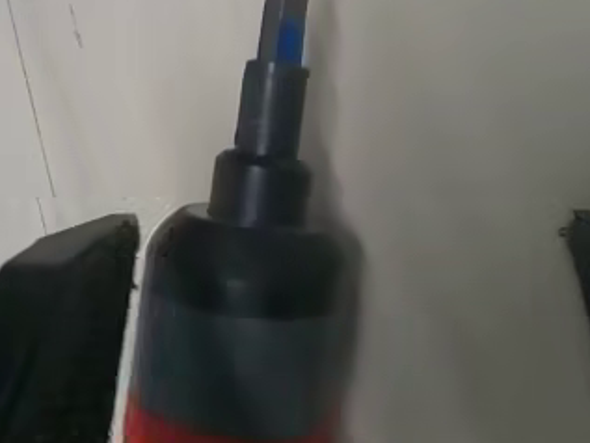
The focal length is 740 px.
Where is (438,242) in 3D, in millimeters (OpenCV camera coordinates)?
(20, 3, 105)

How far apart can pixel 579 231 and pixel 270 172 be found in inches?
1.61

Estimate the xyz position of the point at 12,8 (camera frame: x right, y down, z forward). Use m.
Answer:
(-0.068, -0.051, 0.174)

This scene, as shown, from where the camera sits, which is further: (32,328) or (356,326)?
(356,326)

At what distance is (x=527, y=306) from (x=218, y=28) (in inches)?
2.73

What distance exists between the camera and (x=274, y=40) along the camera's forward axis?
107 mm

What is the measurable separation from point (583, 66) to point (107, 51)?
9.8 centimetres

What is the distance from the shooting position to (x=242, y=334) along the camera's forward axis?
3.80 inches

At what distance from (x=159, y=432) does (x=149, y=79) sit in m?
0.069

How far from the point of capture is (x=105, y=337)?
92 millimetres

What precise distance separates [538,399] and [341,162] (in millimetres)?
43

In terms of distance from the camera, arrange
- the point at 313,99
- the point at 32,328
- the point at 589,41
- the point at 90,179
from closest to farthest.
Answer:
the point at 32,328
the point at 589,41
the point at 313,99
the point at 90,179

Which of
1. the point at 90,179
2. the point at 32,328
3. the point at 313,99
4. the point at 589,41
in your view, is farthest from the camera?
the point at 90,179

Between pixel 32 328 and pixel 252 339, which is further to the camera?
pixel 252 339

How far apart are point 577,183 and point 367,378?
0.141ft

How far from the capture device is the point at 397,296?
109mm

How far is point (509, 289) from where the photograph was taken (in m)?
0.099

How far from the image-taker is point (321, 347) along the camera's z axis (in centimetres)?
10.2

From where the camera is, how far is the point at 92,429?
8.9cm

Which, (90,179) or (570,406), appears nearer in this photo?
(570,406)

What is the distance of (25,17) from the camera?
0.171 meters

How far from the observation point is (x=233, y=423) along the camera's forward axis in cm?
9.8

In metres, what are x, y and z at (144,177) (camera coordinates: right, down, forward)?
(-0.030, -0.009, 0.144)
